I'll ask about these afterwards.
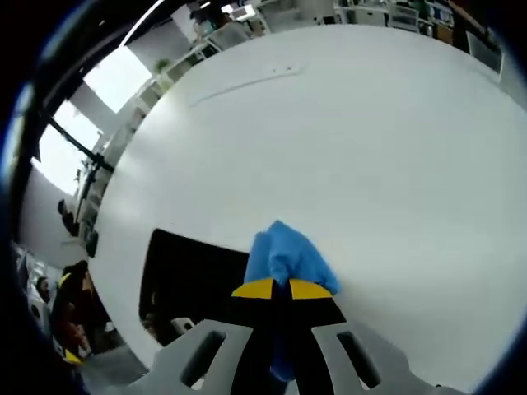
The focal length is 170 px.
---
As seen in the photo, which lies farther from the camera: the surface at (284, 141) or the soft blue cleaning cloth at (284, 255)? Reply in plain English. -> The surface at (284, 141), by depth.
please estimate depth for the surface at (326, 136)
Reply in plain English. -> About 17.8 cm from the camera.
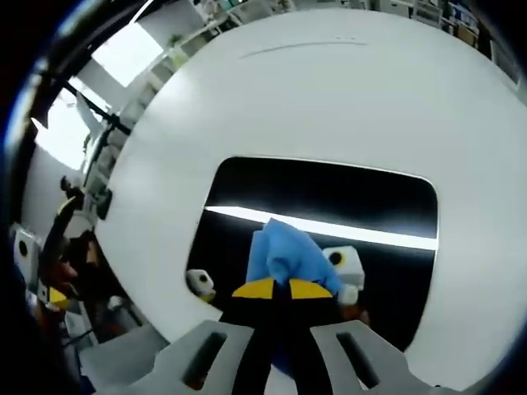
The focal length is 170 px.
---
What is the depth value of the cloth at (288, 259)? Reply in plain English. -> Roughly 11.2 cm.
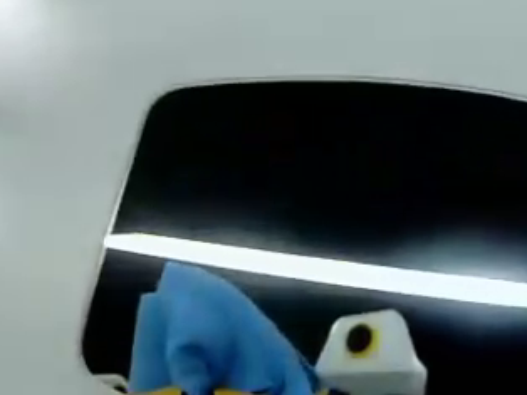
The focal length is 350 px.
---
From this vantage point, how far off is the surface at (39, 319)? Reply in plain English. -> Looks like 16.3 cm.
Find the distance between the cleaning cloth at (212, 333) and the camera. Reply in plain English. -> Estimated at 11.2 cm.
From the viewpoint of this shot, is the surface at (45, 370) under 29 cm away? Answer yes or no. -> Yes
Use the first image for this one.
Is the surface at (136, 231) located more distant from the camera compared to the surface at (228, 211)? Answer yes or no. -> Yes
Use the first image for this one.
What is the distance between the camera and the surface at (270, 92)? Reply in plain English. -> Looks like 25.7 cm.
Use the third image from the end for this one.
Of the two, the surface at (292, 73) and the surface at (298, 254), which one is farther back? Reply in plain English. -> Probably the surface at (292, 73).
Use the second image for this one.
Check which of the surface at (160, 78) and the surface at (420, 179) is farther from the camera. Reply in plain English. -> I'd go with the surface at (160, 78).
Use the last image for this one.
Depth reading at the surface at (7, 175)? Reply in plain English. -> 22.2 cm, roughly.
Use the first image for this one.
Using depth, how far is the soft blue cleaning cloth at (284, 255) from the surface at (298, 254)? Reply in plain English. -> Best guess: 1.0 cm.
